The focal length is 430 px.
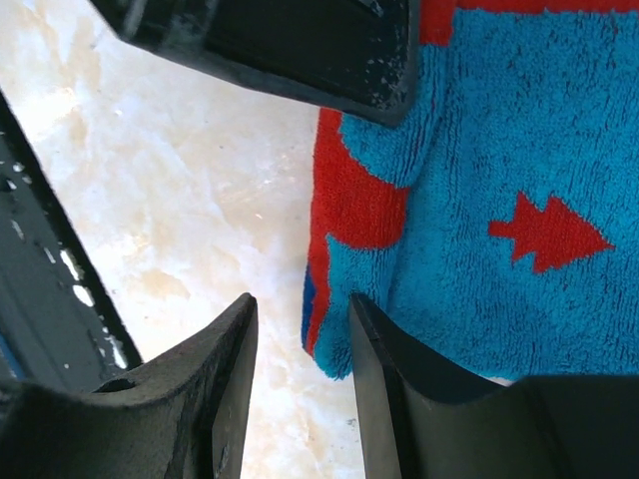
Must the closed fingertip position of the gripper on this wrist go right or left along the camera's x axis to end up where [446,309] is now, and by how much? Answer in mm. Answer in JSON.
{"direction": "right", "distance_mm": 49}

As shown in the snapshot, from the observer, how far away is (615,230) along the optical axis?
0.439 feet

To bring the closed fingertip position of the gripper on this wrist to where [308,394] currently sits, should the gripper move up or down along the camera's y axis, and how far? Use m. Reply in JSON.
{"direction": "down", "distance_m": 0.047}

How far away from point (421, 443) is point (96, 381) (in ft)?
0.67

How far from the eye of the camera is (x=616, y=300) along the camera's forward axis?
0.14 m

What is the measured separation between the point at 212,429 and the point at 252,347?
2.09 inches

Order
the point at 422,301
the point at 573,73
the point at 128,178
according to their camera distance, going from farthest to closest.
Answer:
the point at 128,178 → the point at 422,301 → the point at 573,73

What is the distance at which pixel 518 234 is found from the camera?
0.14 meters

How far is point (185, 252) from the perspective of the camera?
185mm

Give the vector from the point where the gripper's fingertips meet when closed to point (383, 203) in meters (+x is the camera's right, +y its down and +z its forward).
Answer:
(0.025, -0.033, -0.015)

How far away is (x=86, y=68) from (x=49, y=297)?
10.9 centimetres

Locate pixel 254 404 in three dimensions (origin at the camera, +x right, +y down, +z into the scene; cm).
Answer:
(-3.0, 7.6, 19.7)

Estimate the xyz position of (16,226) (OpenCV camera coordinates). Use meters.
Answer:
(-0.142, -0.006, 0.199)

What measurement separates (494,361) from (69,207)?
187mm

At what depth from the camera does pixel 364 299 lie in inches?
5.23

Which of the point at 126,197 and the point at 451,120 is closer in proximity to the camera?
the point at 451,120

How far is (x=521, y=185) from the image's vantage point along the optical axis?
13.7cm

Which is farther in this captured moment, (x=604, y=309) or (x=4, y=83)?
(x=4, y=83)

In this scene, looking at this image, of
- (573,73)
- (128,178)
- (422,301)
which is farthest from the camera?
(128,178)

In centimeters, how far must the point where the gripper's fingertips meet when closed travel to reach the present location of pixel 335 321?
1.4

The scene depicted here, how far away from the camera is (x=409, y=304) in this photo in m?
0.15

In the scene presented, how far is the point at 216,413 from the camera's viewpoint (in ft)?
0.26

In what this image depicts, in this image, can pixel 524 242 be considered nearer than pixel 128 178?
Yes

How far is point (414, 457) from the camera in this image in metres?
0.06

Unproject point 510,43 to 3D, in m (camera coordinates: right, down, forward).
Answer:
(0.057, -0.058, 0.127)

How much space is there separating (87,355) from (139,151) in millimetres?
107

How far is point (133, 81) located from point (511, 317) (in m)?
0.17
